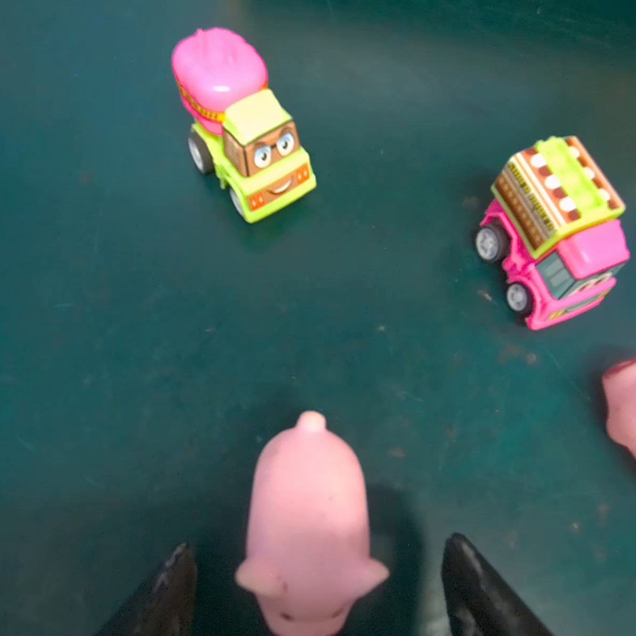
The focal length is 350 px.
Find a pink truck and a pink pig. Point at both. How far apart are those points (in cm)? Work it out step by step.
Pink truck: at (551, 232), depth ≈ 10.6 cm
Pink pig: at (308, 571), depth ≈ 7.7 cm
Offset in the image plane ≈ 10.6 cm
Depth offset = 10.6 − 7.7 = 2.9 cm
Total distance = √(offset in the image plane² + depth offset²) = √(10.6² + 2.9²) = 11.0 cm
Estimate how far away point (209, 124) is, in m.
0.114
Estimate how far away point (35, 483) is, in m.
0.100
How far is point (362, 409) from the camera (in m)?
0.116
